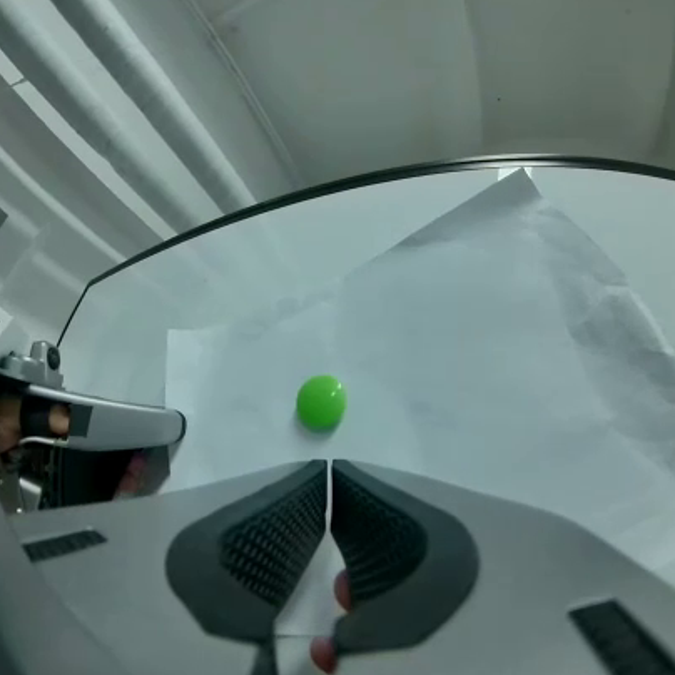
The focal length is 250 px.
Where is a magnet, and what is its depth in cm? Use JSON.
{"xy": [321, 401], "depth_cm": 13.5}
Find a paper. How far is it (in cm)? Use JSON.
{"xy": [508, 353], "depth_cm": 11.7}
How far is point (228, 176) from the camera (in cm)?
56.7
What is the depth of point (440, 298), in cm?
14.7
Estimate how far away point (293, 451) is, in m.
0.134
